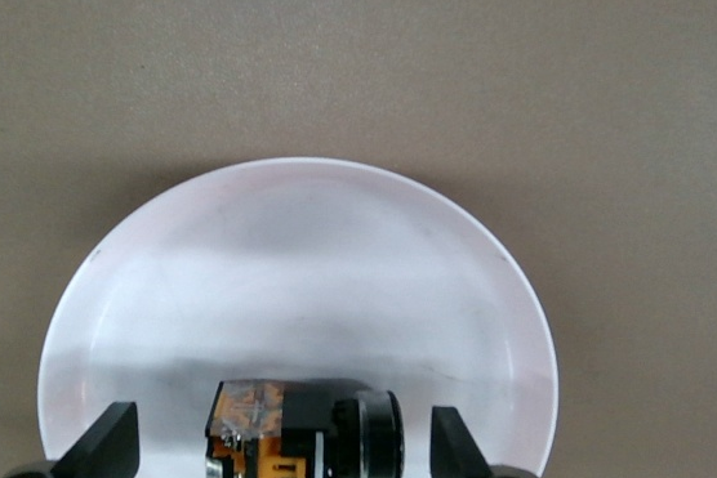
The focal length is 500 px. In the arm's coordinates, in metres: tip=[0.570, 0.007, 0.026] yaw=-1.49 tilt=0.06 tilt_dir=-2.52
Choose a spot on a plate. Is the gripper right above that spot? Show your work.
Plate: at (306, 267)
Spot straight below the gripper: (288, 414)
Offset right in the image ≈ 0.007 m
Offset up in the image ≈ 0.044 m
Image right, in the arm's axes = (cos(yaw), sin(yaw)) = (cos(-1.49), sin(-1.49)) = (0.081, -0.997)
Image up, in the arm's axes = (-sin(yaw), cos(yaw)) = (0.997, 0.081)
Move = offset right × image right + offset up × image up = 0.007 × (0.081, -0.997) + 0.044 × (0.997, 0.081) = (0.044, -0.003) m
Target = tip + move = (0.570, 0.007) + (0.044, -0.003) = (0.614, 0.004) m
Length of the move = √(0.044² + (-0.003)²) = 0.044 m
Lined up (within 0.02 m)? 0.044 ≥ 0.02, so no
